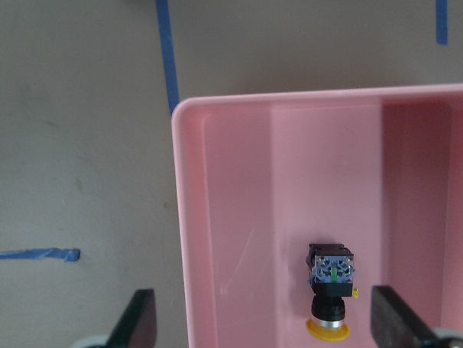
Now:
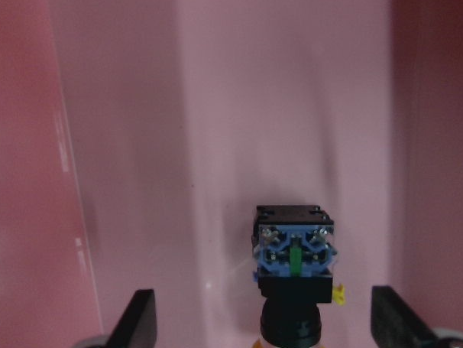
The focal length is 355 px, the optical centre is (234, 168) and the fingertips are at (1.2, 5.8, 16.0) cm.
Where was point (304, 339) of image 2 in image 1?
[337, 315]
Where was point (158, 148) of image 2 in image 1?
[256, 212]
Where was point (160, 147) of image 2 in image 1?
[257, 212]
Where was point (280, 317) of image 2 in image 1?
[324, 304]
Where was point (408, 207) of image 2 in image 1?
[392, 243]
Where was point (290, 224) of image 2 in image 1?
[331, 255]
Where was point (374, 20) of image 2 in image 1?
[374, 148]
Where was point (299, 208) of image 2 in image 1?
[333, 246]
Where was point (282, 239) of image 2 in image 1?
[326, 263]
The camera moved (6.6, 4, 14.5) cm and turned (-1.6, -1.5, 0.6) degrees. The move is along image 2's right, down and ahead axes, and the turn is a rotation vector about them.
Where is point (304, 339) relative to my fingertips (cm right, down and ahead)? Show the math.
In image 1: (337, 315)
Lens distortion: small
Without the rotation = (337, 315) rotated by (1.6, 1.5, -0.6) degrees = (347, 304)
Shift in x = 347 - 304 = 43 px
Pixels from centre = 347 - 234 = 113 px
Depth = (focal length × move right - pixels from centre × move ahead) / shift = (355 × 6.6 - 113 × 14.5) / 43 = (2343 - 1638.5) / 43 = 704.5 / 43 = 16.4 cm
Right of the camera = (x - centre x) × depth / focal length = (304 - 234) × 16.4 / 355 = 3.2 cm
Down from the camera = (y - centre y) × depth / focal length = (339 - 168) × 16.4 / 355 = 7.9 cm
Offset = (right, down, depth) - fingertips = (3.2, 7.9, 16.4) - (1.2, 5.8, 16.0) = (2.0, 2.1, 0.4) cm
Is that point where the fingertips would close? no
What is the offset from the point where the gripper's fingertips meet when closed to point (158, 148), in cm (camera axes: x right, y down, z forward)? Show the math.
In image 1: (256, 212)
Lens distortion: small
Without the rotation = (256, 212) rotated by (1.6, 1.5, -0.6) degrees = (266, 202)
Shift in x = 266 - 158 = 108 px
Pixels from centre = 266 - 234 = 32 px
Depth = (focal length × move right - pixels from centre × move ahead) / shift = (355 × 6.6 - 32 × 14.5) / 108 = (2343 - 464) / 108 = 1879 / 108 = 17.4 cm
Right of the camera = (x - centre x) × depth / focal length = (158 - 234) × 17.4 / 355 = -3.7 cm
Down from the camera = (y - centre y) × depth / focal length = (148 - 168) × 17.4 / 355 = -1.0 cm
Offset = (right, down, depth) - fingertips = (-3.7, -1.0, 17.4) - (1.2, 5.8, 16.0) = (-4.9, -6.8, 1.4) cm
Is that point where the fingertips would close? no
